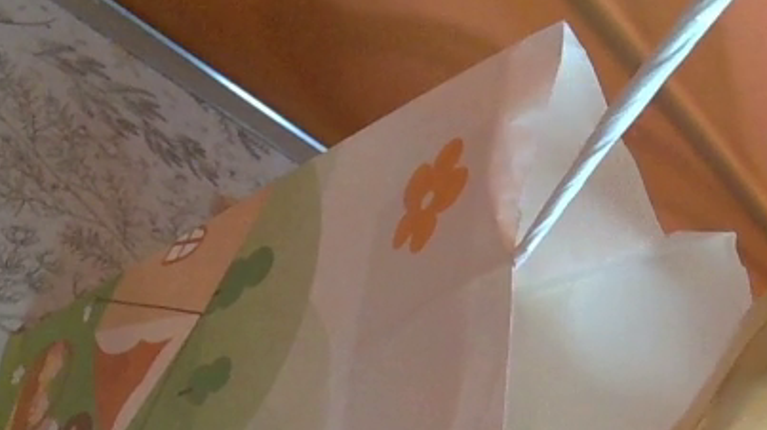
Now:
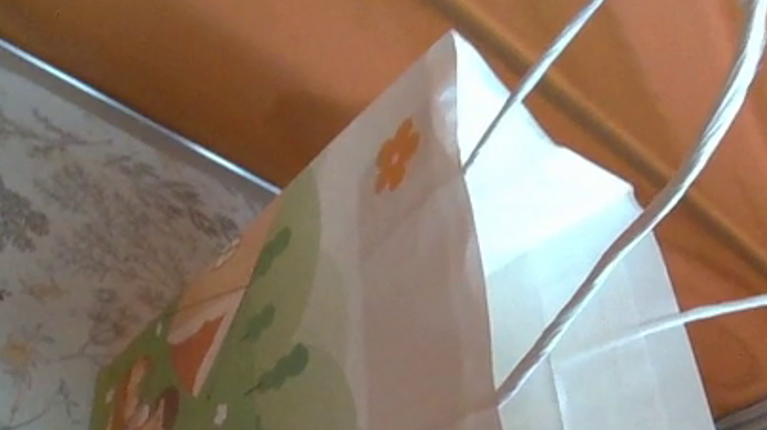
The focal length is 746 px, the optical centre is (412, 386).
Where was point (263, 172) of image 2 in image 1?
[247, 81]
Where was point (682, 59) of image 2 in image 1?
out of view
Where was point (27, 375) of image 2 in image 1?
out of view
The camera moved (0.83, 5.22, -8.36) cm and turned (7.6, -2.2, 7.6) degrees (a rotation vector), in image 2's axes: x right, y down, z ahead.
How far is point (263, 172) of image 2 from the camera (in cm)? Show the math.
Match in image 1: (247, 81)
Lens distortion: small
Corrected for the turn = (247, 81) rotated by (-7.6, 2.2, -7.6) degrees = (252, 214)
Parallax in y = 214 - 172 = 42 px
Pixels from centre = 214 - 386 = -172 px
Depth = (focal length × move down - pixels from centre × move ahead) / parallax = (746 × 5.22 - (-172) × (-8.36)) / 42 = (3894.12 - 1437.92) / 42 = 2456.2 / 42 = 58.5 cm
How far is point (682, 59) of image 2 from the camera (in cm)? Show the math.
Match in image 1: out of view, so can't triangulate
Estimated depth ≈ 52.7 cm
